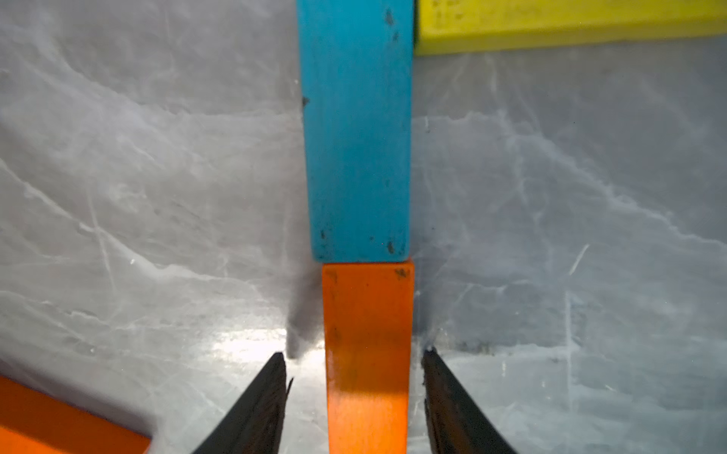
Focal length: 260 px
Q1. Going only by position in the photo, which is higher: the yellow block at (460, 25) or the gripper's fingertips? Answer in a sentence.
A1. In the photo, the yellow block at (460, 25) appears higher than the gripper's fingertips.

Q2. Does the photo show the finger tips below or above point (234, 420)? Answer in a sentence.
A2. In the photo, the finger tips are above point (234, 420).

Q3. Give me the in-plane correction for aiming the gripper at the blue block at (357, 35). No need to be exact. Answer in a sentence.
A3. Correction is 0 centimeters to the left and 10 centimeters up.

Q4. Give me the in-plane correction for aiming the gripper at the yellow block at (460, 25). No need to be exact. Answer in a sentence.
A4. Correction is 3 centimeters to the right and 10 centimeters up.

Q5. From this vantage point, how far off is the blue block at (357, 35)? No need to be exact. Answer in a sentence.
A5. The blue block at (357, 35) sits about 7 centimeters away.

